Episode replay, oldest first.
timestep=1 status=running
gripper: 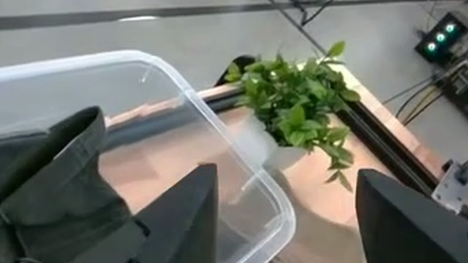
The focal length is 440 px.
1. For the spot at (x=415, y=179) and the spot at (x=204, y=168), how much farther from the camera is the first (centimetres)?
My estimate is 66.1 centimeters.
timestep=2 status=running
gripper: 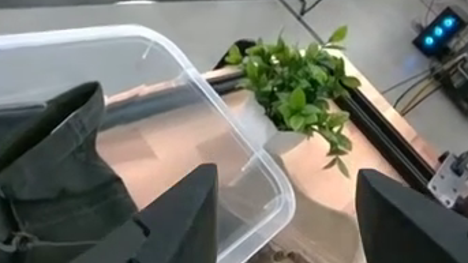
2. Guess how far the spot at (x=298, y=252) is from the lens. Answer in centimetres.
Roughly 45.2 centimeters from the viewpoint.
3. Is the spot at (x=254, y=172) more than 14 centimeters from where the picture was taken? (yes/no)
yes
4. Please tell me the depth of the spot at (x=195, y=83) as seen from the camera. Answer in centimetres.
36.3 centimeters.
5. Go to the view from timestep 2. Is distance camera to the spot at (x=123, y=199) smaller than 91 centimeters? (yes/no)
yes
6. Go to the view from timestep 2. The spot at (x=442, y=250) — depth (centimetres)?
Looks like 6.7 centimeters.
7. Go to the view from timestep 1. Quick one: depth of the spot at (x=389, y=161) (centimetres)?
I'd estimate 77.5 centimeters.
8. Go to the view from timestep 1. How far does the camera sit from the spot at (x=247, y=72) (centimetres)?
The camera is 54.0 centimeters from the spot at (x=247, y=72).
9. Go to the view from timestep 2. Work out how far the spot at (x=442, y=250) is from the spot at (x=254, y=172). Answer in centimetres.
26.8 centimeters
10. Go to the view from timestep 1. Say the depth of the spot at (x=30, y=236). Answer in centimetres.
The depth is 35.5 centimeters.
